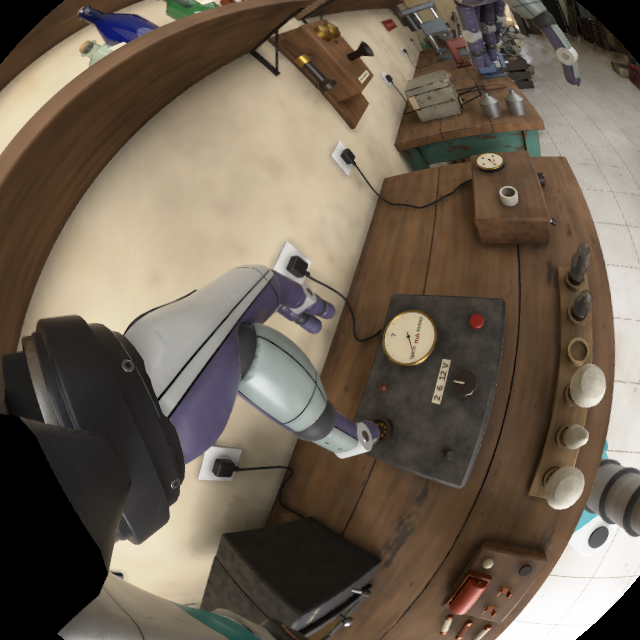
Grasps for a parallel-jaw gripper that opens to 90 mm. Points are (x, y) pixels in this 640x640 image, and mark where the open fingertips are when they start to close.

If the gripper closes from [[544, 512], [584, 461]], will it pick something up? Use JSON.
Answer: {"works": true}

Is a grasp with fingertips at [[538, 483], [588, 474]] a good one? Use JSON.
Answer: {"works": true}

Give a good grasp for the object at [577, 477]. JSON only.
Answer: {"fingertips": [[543, 509], [580, 460]]}

